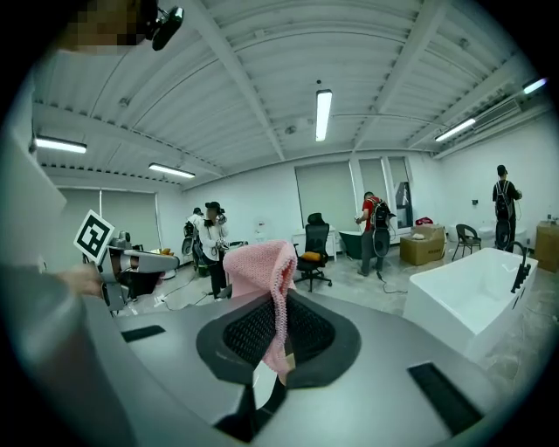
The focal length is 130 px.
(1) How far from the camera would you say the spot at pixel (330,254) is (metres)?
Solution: Around 2.978 metres.
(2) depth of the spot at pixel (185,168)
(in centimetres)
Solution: I'd estimate 286.0 centimetres.
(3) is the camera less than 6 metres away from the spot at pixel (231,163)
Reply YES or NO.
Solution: YES.
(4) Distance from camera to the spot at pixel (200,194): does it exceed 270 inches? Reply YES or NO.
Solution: NO.
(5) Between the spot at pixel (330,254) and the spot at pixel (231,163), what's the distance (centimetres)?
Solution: approx 350.6 centimetres
